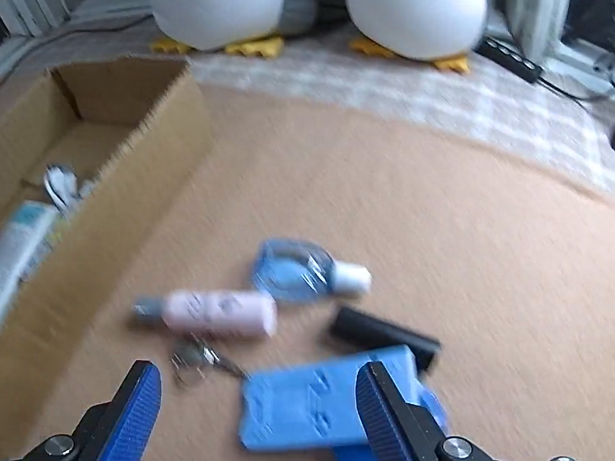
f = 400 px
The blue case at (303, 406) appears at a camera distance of 16 cm.
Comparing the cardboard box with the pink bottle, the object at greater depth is the cardboard box.
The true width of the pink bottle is 2 cm.
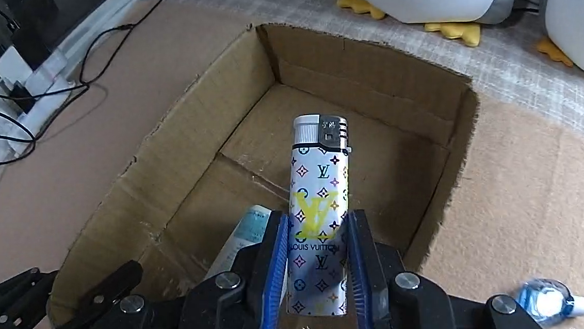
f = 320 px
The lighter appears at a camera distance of 12 cm.
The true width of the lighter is 2 cm.
